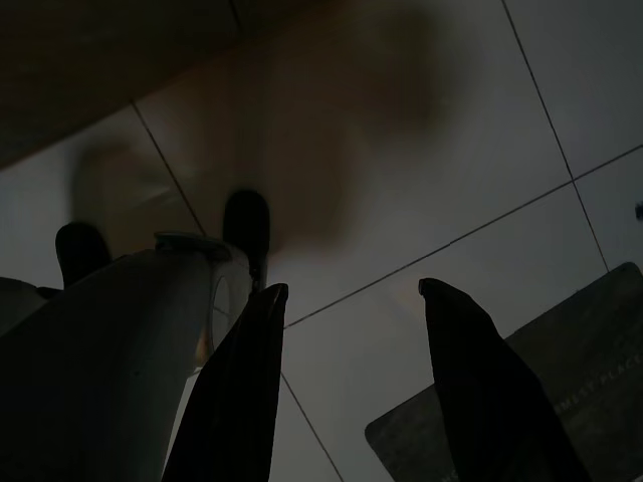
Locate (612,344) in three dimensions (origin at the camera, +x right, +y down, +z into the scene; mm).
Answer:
(514, 197, 705)

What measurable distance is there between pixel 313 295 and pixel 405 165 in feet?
0.797

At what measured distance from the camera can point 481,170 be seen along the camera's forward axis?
2.049 feet

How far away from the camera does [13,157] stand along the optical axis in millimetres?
543

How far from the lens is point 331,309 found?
24.76 inches

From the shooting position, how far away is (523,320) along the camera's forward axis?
0.672 m

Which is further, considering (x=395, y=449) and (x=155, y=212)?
(x=395, y=449)

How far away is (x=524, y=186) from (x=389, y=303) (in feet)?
0.940

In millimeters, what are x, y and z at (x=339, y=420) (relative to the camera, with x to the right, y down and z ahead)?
(28, 308, 659)

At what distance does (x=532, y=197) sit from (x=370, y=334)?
0.343 meters

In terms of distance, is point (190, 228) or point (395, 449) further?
point (395, 449)

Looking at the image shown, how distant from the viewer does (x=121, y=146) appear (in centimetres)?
55.7

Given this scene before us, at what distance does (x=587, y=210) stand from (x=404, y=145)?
13.16 inches

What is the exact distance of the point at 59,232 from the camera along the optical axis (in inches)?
22.37

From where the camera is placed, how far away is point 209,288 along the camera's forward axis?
0.251 meters

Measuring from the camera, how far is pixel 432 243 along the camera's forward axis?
24.68 inches

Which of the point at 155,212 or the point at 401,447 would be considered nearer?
the point at 155,212

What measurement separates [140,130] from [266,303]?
0.544 m

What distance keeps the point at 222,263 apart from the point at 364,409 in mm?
481

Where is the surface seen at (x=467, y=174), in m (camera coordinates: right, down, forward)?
(0.226, -0.093, 0.622)

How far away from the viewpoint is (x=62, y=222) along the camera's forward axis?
557 mm
